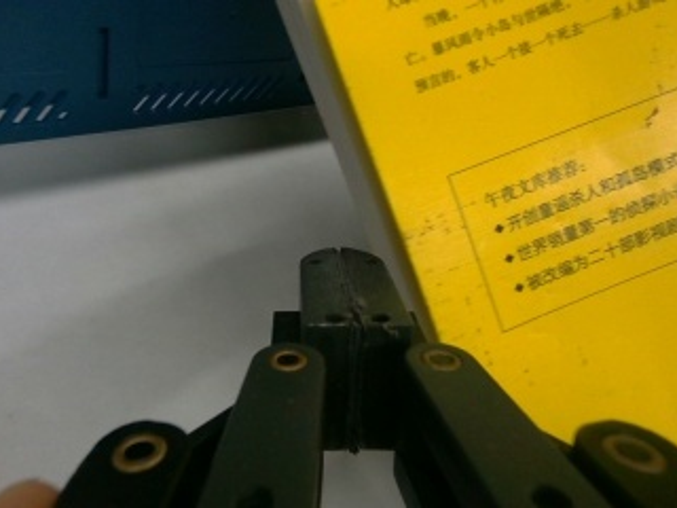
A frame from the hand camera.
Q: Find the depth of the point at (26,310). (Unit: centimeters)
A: 11.6
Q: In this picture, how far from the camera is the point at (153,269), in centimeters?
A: 13.8
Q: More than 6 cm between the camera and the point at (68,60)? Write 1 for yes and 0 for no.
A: 1
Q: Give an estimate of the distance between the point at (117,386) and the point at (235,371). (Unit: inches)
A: 1.3
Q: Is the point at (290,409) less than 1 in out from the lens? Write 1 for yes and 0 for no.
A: 0
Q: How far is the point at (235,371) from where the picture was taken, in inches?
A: 5.2
